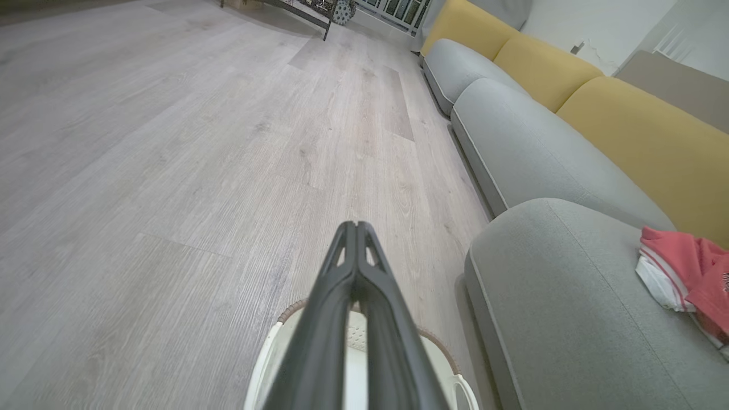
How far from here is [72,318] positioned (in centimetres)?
39.9

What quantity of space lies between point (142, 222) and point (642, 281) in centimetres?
92.3

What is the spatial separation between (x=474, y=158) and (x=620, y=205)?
61.2 centimetres

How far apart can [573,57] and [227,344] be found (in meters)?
2.342

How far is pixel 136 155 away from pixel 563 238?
3.152ft

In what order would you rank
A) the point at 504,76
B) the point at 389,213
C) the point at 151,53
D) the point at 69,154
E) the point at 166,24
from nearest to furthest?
1. the point at 69,154
2. the point at 389,213
3. the point at 151,53
4. the point at 166,24
5. the point at 504,76

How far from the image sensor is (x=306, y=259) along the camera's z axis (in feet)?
2.116

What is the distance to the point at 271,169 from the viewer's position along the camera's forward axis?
32.31 inches

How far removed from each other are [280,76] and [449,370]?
132.0 cm

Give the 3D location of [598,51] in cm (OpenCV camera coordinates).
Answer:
(166.9, -101.8, 187.7)

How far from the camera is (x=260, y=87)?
115.3cm

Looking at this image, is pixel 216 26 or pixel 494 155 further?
pixel 216 26

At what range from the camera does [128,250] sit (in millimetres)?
504

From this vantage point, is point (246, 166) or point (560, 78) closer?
point (246, 166)

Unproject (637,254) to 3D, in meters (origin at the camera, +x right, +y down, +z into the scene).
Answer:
(0.516, 0.111, 0.498)

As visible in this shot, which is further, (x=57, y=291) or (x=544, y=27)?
(x=544, y=27)

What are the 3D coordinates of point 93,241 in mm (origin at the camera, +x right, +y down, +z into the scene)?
(-494, 85, 490)

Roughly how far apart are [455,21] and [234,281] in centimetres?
280.1

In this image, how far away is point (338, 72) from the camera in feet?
5.522

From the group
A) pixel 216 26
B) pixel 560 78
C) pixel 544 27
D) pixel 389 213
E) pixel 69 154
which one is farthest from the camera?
pixel 544 27

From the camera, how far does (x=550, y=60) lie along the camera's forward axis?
185.3 centimetres

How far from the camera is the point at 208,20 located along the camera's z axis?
1.470 metres

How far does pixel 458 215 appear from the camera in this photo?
1047mm
